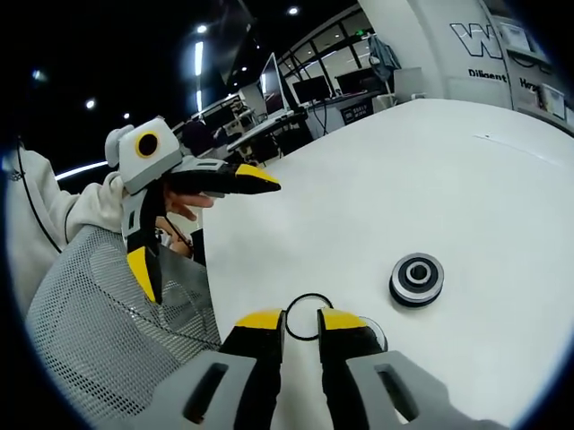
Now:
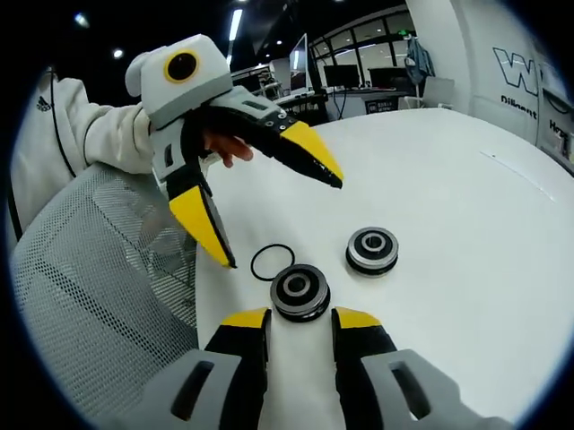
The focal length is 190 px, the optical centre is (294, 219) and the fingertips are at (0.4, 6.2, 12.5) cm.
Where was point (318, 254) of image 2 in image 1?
[357, 296]
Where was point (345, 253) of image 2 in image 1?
[389, 289]
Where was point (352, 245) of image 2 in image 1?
[397, 280]
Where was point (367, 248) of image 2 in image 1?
[413, 281]
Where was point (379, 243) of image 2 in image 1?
[425, 272]
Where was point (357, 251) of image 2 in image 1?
[402, 285]
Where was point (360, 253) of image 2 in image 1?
[406, 287]
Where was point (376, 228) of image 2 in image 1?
[416, 255]
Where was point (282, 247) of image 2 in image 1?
[314, 296]
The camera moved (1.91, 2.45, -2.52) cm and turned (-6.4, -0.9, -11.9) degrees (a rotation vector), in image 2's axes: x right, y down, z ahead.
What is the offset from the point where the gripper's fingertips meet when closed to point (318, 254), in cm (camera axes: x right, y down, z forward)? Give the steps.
Match in image 1: (357, 296)
Lens distortion: too large to triangulate
Depth ≈ 17.0 cm
Right of the camera = (x - centre x) × depth / focal length = (318 - 294) × 17.0 / 190 = 2.1 cm
Down from the camera = (y - centre y) × depth / focal length = (254 - 219) × 17.0 / 190 = 3.1 cm
Offset = (right, down, depth) - fingertips = (2.1, 3.1, 17.0) - (0.4, 6.2, 12.5) = (1.7, -3.1, 4.5) cm
Is that point where the fingertips would close? no
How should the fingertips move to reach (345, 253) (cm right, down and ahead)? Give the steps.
Match in image 1: (389, 289)
Lens distortion: too large to triangulate
Depth ≈ 15.2 cm
Right of the camera = (x - centre x) × depth / focal length = (345 - 294) × 15.2 / 190 = 4.1 cm
Down from the camera = (y - centre y) × depth / focal length = (253 - 219) × 15.2 / 190 = 2.7 cm
Offset = (right, down, depth) - fingertips = (4.1, 2.7, 15.2) - (0.4, 6.2, 12.5) = (3.7, -3.5, 2.7) cm
Is that point where the fingertips would close? no
